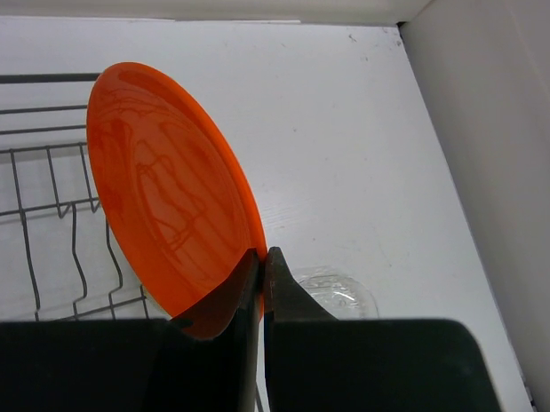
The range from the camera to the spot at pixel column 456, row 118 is 60.7 cm.
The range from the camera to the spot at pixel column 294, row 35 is 53.0 cm.
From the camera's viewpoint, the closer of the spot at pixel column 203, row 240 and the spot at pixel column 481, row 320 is the spot at pixel column 203, row 240.
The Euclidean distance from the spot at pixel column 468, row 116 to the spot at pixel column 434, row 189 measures 14.6 cm.
